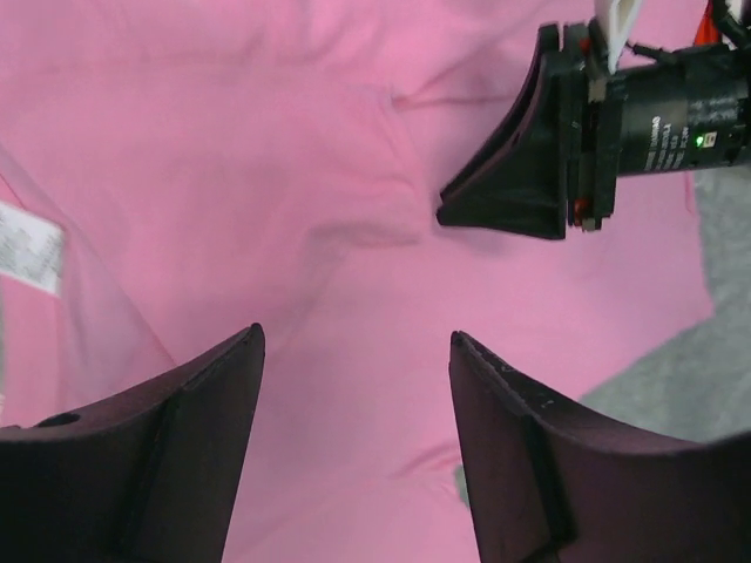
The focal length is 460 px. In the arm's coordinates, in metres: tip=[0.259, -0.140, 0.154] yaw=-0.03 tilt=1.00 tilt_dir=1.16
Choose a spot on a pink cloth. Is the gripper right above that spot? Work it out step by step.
Pink cloth: pixel (241, 161)
Where the gripper would land: (249, 317)
Gap right in the picture ≈ -0.008 m
Gap up in the picture ≈ 0.089 m
Picture right, in the arm's axes = (cos(yaw), sin(yaw)) = (cos(-0.03), sin(-0.03)) = (1.000, -0.030)
Picture up, in the arm's axes = (-sin(yaw), cos(yaw)) = (0.030, 1.000)
Move = gap right × picture right + gap up × picture up = -0.008 × (1.000, -0.030) + 0.089 × (0.030, 1.000) = (-0.005, 0.089) m
Goal = tip + move = (0.259, -0.140) + (-0.005, 0.089) = (0.254, -0.051) m
Distance to move = √((-0.005)² + 0.089²) = 0.089 m
Lined up (within 0.02 m)? 0.089 ≥ 0.02, so no
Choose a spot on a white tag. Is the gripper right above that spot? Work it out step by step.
White tag: pixel (29, 239)
Where the gripper would land: (249, 317)
Gap right in the picture ≈ -0.104 m
Gap up in the picture ≈ 0.038 m
Picture right, in the arm's axes = (cos(yaw), sin(yaw)) = (cos(-0.03), sin(-0.03)) = (1.000, -0.030)
Picture up, in the arm's axes = (-sin(yaw), cos(yaw)) = (0.030, 1.000)
Move = gap right × picture right + gap up × picture up = -0.104 × (1.000, -0.030) + 0.038 × (0.030, 1.000) = (-0.103, 0.041) m
Goal = tip + move = (0.259, -0.140) + (-0.103, 0.041) = (0.156, -0.099) m
Distance to move = √((-0.103)² + 0.041²) = 0.111 m
Lined up (within 0.02 m)? 0.111 ≥ 0.02, so no
